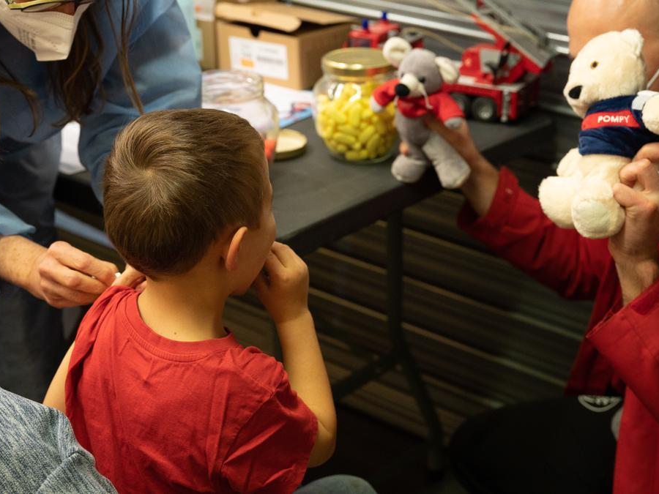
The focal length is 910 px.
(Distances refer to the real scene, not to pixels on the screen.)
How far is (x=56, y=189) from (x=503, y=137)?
0.82m

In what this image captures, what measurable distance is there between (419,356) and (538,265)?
34.1 inches

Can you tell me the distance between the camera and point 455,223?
6.97 ft

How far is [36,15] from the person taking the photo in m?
1.14

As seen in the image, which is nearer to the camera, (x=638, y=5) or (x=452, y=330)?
(x=638, y=5)

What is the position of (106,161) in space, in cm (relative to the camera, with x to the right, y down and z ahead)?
(-23, -9, 95)

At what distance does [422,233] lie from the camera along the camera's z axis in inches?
87.0

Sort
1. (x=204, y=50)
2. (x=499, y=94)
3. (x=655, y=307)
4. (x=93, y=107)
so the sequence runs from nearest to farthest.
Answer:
(x=655, y=307) → (x=93, y=107) → (x=499, y=94) → (x=204, y=50)

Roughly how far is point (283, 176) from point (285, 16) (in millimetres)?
547

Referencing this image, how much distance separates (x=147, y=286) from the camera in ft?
3.28

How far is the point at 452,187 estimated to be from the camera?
1515 mm

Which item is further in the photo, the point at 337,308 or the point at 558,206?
the point at 337,308

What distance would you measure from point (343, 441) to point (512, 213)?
40.7 inches

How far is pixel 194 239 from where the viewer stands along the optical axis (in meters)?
0.90

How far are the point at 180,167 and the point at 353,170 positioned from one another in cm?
72

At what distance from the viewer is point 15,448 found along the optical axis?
2.14 ft

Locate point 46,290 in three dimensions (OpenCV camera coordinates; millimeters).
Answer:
(-367, 56, 1173)

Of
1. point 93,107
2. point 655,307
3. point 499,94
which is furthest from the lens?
point 499,94

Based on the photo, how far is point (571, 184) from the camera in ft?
3.86

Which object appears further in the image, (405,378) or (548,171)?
(405,378)

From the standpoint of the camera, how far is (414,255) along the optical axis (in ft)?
7.41

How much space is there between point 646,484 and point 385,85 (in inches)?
28.1

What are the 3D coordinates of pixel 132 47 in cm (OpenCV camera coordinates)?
(-30, -31, 141)
